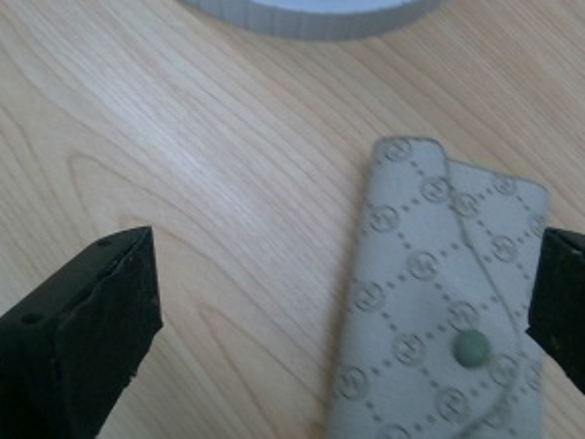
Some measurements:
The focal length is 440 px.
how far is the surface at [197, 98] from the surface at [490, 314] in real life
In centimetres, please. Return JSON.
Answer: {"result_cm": 12.1}
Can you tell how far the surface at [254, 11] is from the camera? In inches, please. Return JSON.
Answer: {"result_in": 6.3}
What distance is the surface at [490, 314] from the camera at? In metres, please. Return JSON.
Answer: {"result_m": 0.122}
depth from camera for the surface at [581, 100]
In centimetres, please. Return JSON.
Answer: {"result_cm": 17.9}
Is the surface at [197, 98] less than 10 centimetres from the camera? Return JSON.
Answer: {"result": false}
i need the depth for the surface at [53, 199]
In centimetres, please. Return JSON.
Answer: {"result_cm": 14.4}
